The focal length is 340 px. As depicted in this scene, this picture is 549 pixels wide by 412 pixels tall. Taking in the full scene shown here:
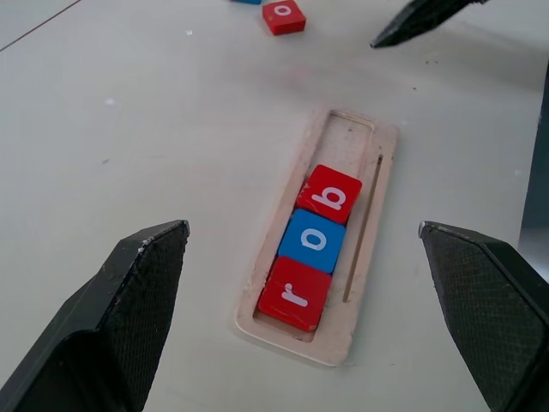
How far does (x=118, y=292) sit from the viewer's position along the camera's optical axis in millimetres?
63

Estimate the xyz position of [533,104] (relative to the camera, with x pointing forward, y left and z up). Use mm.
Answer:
(270, -208, 83)

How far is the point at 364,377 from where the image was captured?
0.16 m

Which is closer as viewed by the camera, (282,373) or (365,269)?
(282,373)

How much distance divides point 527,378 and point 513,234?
183 millimetres

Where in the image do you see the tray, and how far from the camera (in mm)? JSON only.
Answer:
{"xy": [364, 142], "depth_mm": 233}

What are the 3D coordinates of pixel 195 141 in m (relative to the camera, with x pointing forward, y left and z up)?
(0.223, 0.052, 0.043)

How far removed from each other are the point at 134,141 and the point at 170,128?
0.081ft

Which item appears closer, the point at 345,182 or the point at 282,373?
the point at 282,373

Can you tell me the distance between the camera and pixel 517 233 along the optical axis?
21.1 cm

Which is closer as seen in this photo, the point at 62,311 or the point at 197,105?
the point at 62,311

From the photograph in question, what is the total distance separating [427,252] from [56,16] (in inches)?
12.76

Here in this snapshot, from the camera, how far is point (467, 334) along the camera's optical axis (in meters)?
0.08

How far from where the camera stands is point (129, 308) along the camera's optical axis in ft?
0.21

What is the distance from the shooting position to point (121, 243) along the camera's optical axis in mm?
77

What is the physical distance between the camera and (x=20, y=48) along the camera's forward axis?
0.25 metres

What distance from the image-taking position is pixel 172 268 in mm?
87

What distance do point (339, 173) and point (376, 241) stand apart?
1.81 inches
